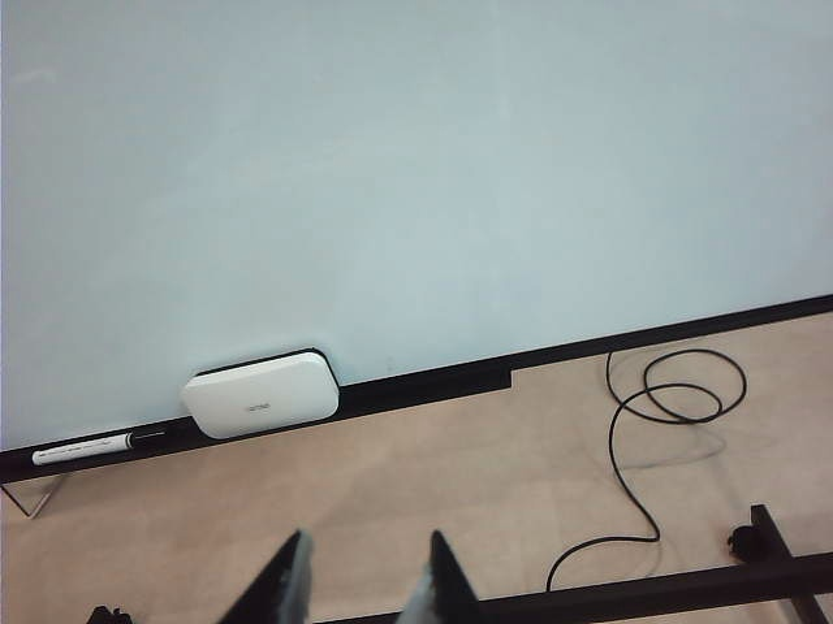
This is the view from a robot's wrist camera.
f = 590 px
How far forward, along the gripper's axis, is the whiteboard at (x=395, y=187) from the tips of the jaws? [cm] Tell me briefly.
About 34.6 cm, forward only.

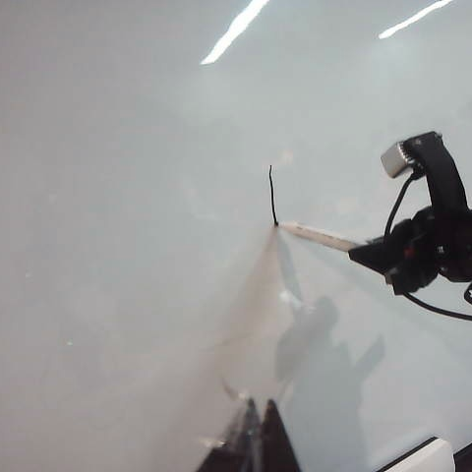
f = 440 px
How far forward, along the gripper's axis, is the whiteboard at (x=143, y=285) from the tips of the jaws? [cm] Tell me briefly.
About 30.6 cm, forward only.

